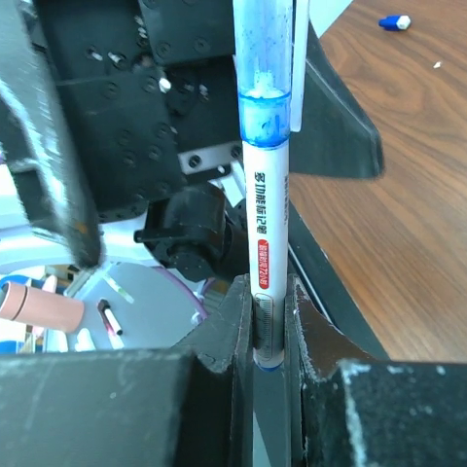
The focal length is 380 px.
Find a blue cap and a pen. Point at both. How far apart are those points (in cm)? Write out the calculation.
Blue cap: at (396, 21), depth: about 44.9 cm
Pen: at (262, 23), depth: about 7.3 cm
Offset in the image plane: about 26.2 cm
Depth offset = 44.9 - 7.3 = 37.6 cm
Total distance = sqrt(offset in the image plane^2 + depth offset^2) = sqrt(26.2^2 + 37.6^2) = 45.8 cm
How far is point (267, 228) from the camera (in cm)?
10.1
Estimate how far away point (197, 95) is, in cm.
16.1
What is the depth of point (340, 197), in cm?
42.0
